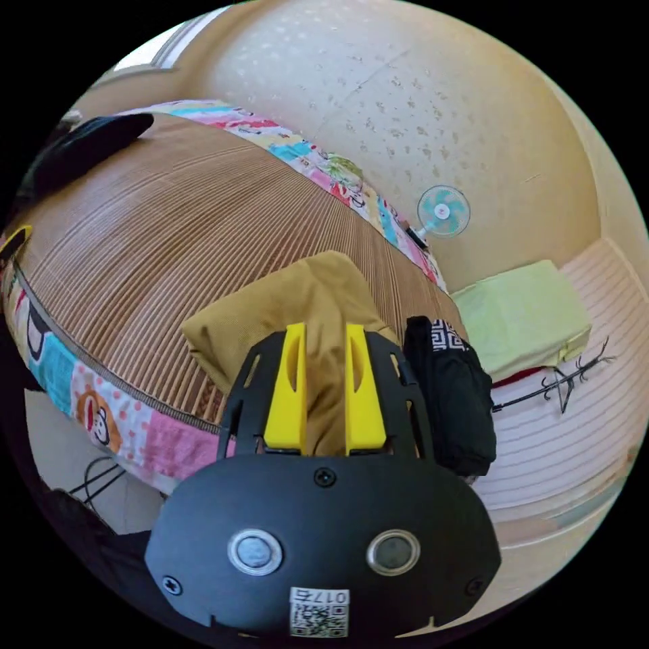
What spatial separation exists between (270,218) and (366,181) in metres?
1.196

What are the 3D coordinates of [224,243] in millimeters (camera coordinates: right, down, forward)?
(-154, -133, 249)

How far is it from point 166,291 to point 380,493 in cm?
25.7

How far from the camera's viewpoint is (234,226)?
27.5 centimetres

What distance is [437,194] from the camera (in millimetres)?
913

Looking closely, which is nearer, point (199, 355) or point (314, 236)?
point (199, 355)

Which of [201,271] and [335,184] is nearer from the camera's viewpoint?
[201,271]

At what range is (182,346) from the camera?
163 mm

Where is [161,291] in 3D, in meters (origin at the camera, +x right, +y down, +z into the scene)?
(-0.191, -0.045, 0.169)

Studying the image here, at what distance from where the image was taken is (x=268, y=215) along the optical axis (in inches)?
13.55

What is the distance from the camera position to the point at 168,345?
0.155 m

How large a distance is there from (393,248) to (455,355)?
56.4 centimetres

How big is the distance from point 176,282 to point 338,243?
1.274 ft

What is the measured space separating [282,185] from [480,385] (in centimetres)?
76.5

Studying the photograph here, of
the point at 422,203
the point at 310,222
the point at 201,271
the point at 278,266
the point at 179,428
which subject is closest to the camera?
the point at 179,428

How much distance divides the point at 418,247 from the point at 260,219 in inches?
42.18

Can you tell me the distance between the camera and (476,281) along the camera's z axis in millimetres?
1516

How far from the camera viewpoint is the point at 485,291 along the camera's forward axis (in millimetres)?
1453

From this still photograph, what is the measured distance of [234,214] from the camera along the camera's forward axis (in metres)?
0.290

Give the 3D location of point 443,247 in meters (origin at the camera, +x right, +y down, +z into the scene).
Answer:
(1.018, -0.715, 1.348)

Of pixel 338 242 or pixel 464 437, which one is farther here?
pixel 338 242

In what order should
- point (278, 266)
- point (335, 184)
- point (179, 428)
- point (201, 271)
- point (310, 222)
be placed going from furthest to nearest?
point (335, 184) > point (310, 222) > point (278, 266) > point (201, 271) > point (179, 428)

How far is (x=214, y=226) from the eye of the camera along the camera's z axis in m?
0.251
